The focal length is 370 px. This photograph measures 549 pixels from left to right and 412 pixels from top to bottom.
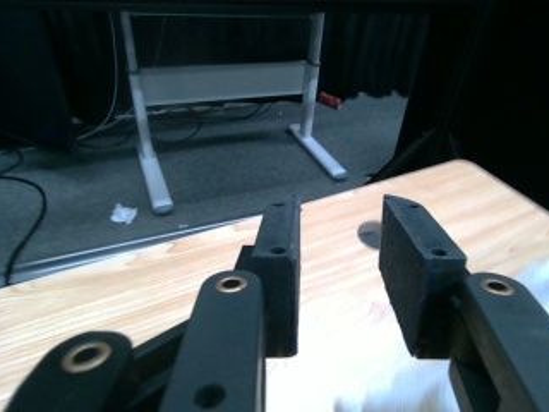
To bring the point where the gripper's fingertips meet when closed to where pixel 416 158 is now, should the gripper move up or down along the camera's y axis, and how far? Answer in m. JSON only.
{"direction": "up", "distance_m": 0.191}

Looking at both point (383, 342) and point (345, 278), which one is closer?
point (383, 342)

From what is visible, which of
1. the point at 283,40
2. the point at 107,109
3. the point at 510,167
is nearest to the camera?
the point at 510,167

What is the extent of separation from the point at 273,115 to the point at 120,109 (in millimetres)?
759

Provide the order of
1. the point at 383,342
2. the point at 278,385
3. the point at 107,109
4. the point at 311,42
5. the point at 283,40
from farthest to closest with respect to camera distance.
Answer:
the point at 283,40 → the point at 107,109 → the point at 311,42 → the point at 383,342 → the point at 278,385

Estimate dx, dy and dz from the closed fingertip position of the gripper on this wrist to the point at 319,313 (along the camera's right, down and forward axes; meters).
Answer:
(0.023, 0.091, 0.229)

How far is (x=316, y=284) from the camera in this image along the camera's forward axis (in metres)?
0.367

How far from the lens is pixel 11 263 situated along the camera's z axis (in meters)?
1.162

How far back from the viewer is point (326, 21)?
6.592ft

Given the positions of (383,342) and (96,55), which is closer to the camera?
(383,342)

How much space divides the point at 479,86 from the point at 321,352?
1326mm

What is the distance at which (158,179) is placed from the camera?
4.815ft

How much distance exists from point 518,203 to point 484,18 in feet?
3.066

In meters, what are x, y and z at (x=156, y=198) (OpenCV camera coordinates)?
(-0.419, -0.028, 1.380)

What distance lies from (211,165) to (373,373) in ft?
4.670

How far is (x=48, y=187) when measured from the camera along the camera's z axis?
146.9cm

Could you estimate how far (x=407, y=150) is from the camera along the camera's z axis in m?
1.395

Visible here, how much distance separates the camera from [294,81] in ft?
5.562

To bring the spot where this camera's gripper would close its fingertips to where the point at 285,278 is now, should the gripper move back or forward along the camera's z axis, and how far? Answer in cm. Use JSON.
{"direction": "back", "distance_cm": 3.9}

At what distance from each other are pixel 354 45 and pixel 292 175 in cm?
101.2

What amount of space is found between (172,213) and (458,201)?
108.6 centimetres

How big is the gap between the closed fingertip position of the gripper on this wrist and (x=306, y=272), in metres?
0.272

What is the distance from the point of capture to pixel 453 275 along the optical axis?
72 millimetres

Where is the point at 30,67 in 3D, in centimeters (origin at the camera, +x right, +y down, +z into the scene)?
(-77.1, -43.8, 124.2)

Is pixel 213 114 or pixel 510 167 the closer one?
pixel 510 167

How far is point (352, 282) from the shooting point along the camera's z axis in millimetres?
371

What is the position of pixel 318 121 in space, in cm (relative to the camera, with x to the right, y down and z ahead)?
(25.0, -47.9, 208.9)
